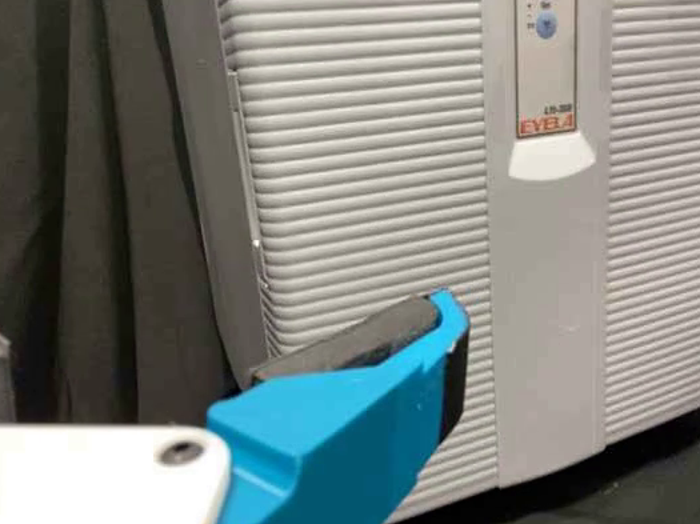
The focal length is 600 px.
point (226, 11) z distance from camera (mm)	244
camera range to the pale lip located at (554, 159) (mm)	304
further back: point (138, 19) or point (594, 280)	point (138, 19)
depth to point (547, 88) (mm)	294
